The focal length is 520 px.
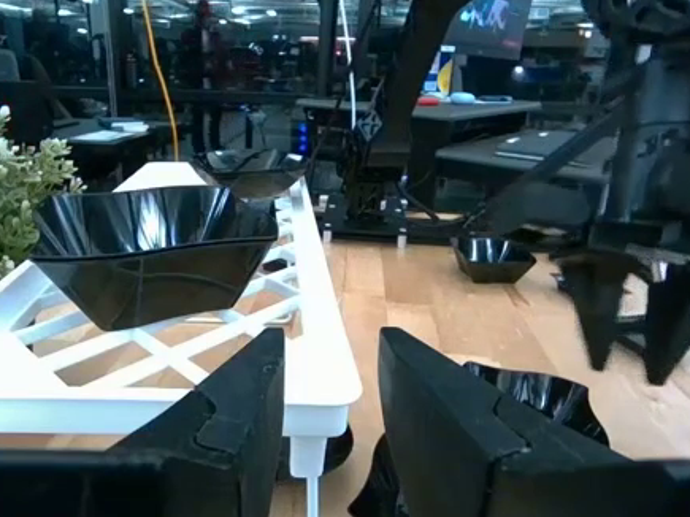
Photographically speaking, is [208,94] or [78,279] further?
[208,94]

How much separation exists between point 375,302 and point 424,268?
0.132 metres

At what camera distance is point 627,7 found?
35.9cm

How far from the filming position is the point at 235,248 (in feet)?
0.653

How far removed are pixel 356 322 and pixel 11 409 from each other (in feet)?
1.299

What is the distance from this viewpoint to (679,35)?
1.111 ft

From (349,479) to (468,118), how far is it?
1157 mm

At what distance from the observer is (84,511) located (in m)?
0.034

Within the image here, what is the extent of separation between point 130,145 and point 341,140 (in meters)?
1.407

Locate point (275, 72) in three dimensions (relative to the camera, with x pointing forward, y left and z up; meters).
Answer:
(3.059, 0.425, 1.121)

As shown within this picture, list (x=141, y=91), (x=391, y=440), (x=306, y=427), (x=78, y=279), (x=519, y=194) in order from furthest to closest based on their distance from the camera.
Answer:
(x=141, y=91) → (x=519, y=194) → (x=78, y=279) → (x=306, y=427) → (x=391, y=440)

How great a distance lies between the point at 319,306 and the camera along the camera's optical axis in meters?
0.196

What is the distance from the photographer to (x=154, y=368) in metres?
0.160

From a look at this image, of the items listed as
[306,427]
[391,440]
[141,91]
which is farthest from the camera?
[141,91]

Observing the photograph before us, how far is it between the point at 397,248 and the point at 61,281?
60.3 centimetres

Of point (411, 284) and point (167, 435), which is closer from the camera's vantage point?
point (167, 435)

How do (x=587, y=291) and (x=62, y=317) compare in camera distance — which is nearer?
(x=62, y=317)

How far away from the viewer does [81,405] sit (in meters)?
0.138

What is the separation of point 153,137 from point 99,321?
2.056m

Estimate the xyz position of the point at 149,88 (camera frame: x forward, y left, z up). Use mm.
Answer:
(2634, 1041, 910)

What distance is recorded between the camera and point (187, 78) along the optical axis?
2971 mm

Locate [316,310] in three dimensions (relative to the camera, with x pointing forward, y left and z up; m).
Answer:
(0.193, 0.011, -0.019)

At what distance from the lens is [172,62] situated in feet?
9.649
